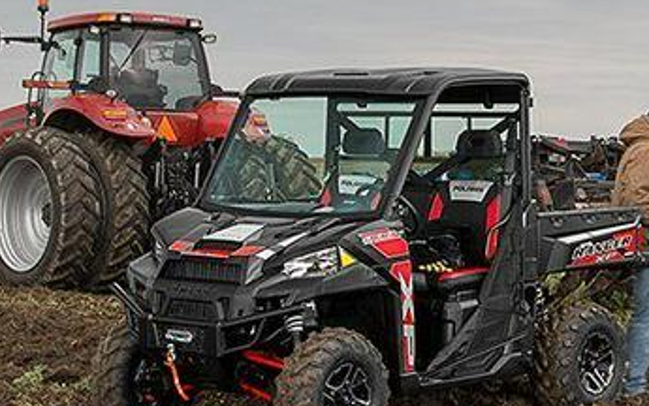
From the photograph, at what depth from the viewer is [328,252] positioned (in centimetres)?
772

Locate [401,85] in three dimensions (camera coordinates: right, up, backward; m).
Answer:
(0.43, 0.65, -8.21)

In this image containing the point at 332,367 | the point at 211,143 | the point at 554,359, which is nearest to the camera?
the point at 332,367

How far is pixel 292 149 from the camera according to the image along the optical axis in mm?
8534

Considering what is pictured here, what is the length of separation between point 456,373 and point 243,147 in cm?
183

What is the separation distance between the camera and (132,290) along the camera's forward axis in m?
8.43

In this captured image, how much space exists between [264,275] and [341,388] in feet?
2.30

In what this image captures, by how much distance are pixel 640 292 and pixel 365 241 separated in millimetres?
2721

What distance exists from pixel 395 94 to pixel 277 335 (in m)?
1.51

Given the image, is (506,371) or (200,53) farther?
(200,53)

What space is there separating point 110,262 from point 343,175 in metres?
6.12

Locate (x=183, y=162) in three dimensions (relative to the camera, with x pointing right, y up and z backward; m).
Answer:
(-1.37, 0.39, -14.48)

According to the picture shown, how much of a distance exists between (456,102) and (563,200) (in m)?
3.75

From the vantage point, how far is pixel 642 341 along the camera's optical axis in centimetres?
955

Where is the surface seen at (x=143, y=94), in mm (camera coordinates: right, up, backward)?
(-1827, 1095, -15037)

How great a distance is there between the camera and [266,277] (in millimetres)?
7648

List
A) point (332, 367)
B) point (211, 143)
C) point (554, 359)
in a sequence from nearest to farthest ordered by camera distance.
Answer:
point (332, 367), point (554, 359), point (211, 143)

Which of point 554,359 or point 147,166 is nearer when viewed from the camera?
point 554,359

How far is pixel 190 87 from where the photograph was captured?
15.2m

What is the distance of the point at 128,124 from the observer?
14.0 meters

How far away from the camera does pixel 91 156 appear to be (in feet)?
46.6

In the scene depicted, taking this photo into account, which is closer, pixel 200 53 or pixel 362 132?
pixel 362 132

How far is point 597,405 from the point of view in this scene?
887 cm
